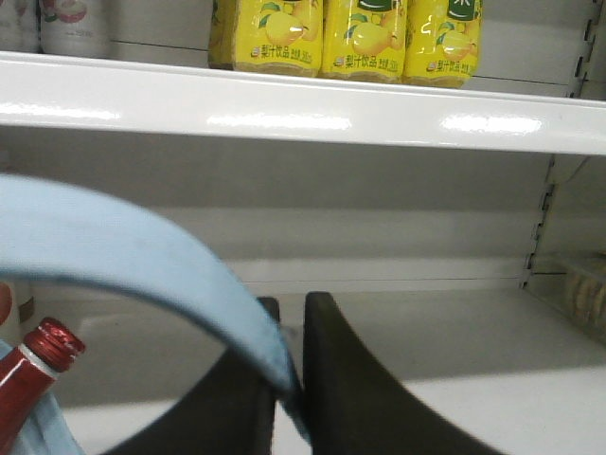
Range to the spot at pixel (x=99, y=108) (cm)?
21.5cm.
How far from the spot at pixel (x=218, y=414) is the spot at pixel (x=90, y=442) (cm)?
40.5cm.
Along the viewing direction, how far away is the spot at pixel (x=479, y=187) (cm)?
68.2cm.
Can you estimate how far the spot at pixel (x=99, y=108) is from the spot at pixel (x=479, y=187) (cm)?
59.1cm.
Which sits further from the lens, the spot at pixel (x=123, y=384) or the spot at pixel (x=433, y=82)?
The spot at pixel (x=123, y=384).
